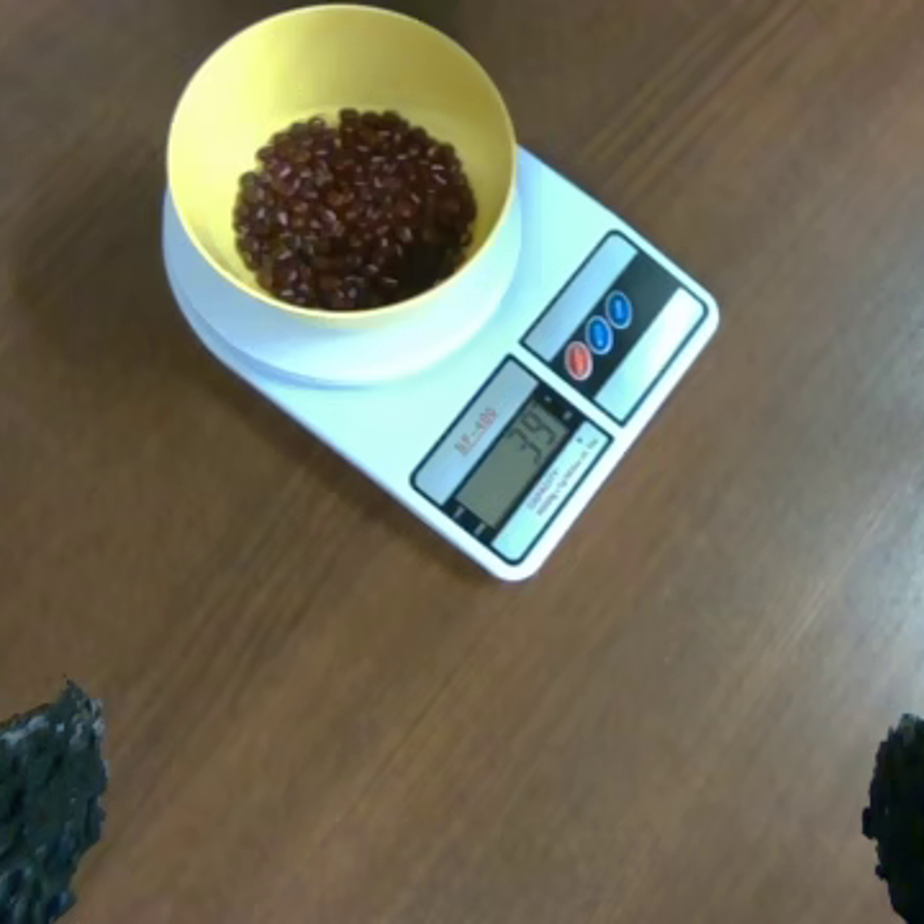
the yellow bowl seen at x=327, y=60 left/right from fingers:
3 inches left
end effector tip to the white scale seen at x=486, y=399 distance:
10 inches
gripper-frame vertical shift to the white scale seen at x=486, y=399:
2 inches down
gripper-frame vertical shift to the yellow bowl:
3 inches up
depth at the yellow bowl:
12 inches
